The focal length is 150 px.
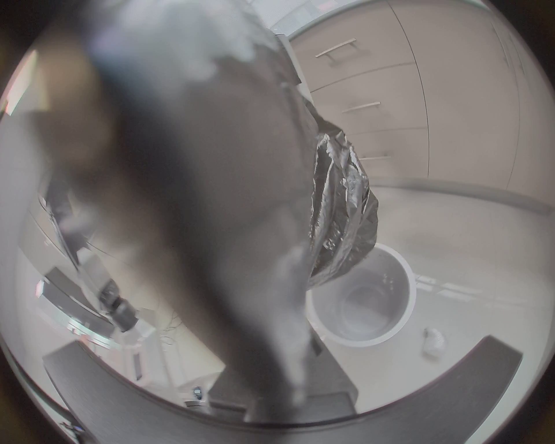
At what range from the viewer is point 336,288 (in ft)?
1.393

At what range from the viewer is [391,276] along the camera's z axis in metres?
0.312
